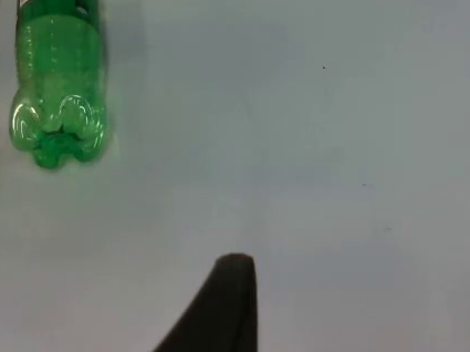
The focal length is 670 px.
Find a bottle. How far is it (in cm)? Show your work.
Position in the image: (58, 114)
Edge pixels: (16, 43), (103, 43)
Size in pixels = 103 − 16 = 87 px
Actual size ≈ 5.9 cm
Depth = focal length × actual size ÷ size in pixels = 670 × 5.9 ÷ 87 = 45.4 cm
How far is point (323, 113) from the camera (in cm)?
50.1
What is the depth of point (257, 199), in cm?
45.3
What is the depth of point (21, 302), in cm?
40.7
